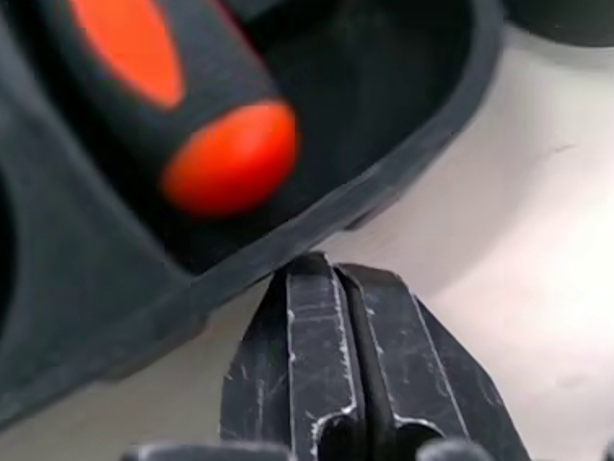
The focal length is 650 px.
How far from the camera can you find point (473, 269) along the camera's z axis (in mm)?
115

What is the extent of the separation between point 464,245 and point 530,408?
0.030 meters

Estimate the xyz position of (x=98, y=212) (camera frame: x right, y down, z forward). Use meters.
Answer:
(-0.030, -0.003, 0.092)

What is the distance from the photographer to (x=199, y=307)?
0.078 m

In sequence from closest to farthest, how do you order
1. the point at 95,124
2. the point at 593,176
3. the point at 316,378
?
the point at 316,378, the point at 95,124, the point at 593,176

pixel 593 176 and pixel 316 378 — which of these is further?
pixel 593 176

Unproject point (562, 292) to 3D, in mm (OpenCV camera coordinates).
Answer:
(45, 11, 114)

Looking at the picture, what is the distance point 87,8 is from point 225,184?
0.034m

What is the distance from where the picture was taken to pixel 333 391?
0.066m

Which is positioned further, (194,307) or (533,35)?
(533,35)

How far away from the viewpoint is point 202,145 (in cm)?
9.2

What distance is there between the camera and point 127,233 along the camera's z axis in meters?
0.091

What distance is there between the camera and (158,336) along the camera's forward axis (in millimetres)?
77

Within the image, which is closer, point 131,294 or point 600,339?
point 131,294

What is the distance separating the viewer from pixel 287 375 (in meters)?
0.070

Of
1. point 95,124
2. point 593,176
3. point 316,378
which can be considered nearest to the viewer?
point 316,378

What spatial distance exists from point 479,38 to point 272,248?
4.7 cm

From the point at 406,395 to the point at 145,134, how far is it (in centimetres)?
5.3

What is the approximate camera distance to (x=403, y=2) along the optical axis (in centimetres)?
11.7

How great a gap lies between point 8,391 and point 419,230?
72mm

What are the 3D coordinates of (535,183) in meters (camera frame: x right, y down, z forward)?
(0.042, -0.009, 0.121)

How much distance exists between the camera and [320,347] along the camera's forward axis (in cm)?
7.3

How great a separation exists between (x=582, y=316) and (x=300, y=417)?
2.71 inches
